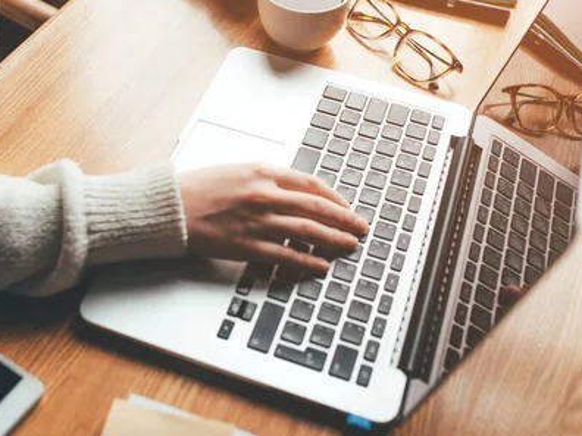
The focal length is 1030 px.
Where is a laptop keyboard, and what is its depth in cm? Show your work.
Location: (365, 276)
Edge pixels: (300, 364), (394, 103)
Apparent size = sqrt((394 - 300)**2 + (364 - 103)**2) = 277 px
True size ~ 22.0 cm
Distance = focal length * true size / apparent size = 1030 * 22.0 / 277 = 81.8 cm
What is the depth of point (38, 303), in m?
0.77
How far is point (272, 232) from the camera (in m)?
0.80
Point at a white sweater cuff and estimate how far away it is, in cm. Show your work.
Location: (134, 216)
Edge pixels: (87, 223), (182, 207)
Apparent size = sqrt((182 - 87)**2 + (223 - 207)**2) = 96 px
True size ~ 7.3 cm
Distance = focal length * true size / apparent size = 1030 * 7.3 / 96 = 78.3 cm
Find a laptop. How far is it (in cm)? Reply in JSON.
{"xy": [407, 198], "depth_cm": 85.1}
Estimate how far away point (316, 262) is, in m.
0.78
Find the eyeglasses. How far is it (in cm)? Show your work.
Location: (409, 46)
Edge pixels: (353, 5), (459, 72)
Apparent size = sqrt((459 - 353)**2 + (72 - 5)**2) = 125 px
True size ~ 12.0 cm
Distance = focal length * true size / apparent size = 1030 * 12.0 / 125 = 98.9 cm
